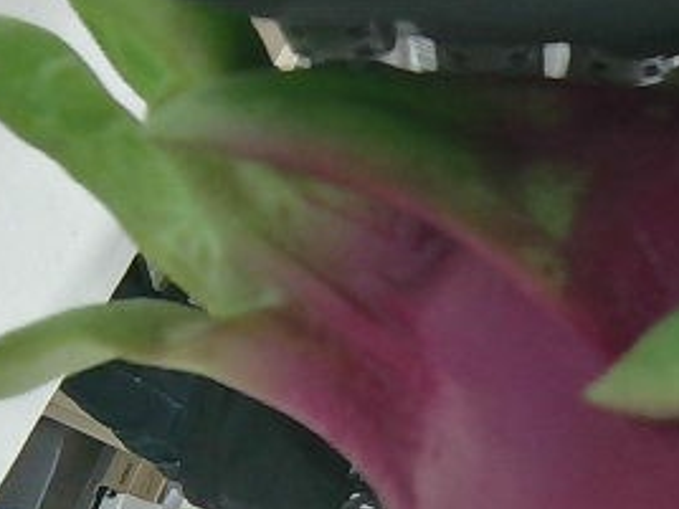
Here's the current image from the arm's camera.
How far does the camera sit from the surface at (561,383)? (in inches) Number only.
3.8

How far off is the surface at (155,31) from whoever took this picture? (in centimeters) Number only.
12.3

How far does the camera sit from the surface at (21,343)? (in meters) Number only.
0.147

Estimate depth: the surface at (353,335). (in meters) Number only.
0.107

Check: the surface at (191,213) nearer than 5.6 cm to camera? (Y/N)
N

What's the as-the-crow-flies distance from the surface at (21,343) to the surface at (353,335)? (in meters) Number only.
0.056

